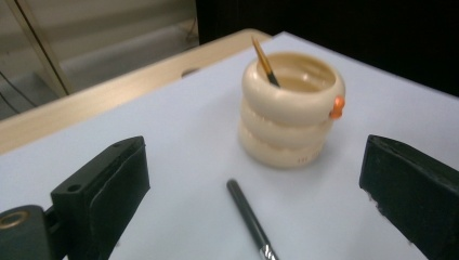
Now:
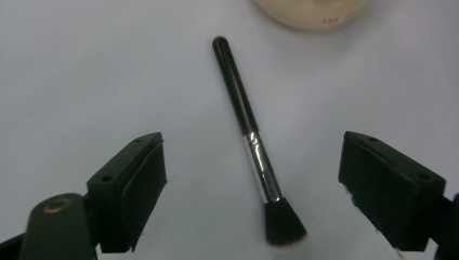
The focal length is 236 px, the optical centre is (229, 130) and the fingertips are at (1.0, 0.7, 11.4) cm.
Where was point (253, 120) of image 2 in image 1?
[265, 235]
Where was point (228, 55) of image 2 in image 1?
[240, 193]
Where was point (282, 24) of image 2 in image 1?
[271, 166]
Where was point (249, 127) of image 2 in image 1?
[263, 241]
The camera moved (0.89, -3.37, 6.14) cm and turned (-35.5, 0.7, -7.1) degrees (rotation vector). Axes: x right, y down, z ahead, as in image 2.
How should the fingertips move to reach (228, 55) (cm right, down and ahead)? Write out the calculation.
In image 1: (240, 193)
Lens distortion: small, but there's too little parallax to triangulate reliably
Depth ~ 16.4 cm
Right of the camera = (x - centre x) * depth / focal length = (228 - 229) * 16.4 / 236 = -0.1 cm
Down from the camera = (y - centre y) * depth / focal length = (55 - 130) * 16.4 / 236 = -5.2 cm
Offset = (right, down, depth) - fingertips = (-0.1, -5.2, 16.4) - (1.0, 0.7, 11.4) = (-1.1, -5.9, 5.0) cm
Would closing now pinch that exact spot? no
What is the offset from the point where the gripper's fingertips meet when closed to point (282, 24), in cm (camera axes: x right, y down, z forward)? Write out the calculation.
In image 1: (271, 166)
Lens distortion: small
Corrected for the turn = (271, 166) rotated by (35.5, -0.7, 7.1) degrees = (277, 17)
Parallax in y = 17 - 24 = -7 px, too small to triangulate
Depth ~ 18.3 cm
Right of the camera = (x - centre x) * depth / focal length = (282 - 229) * 18.3 / 236 = 4.1 cm
Down from the camera = (y - centre y) * depth / focal length = (24 - 130) * 18.3 / 236 = -8.2 cm
Offset = (right, down, depth) - fingertips = (4.1, -8.2, 18.3) - (1.0, 0.7, 11.4) = (3.1, -8.9, 6.9) cm
Would closing now pinch that exact spot? no
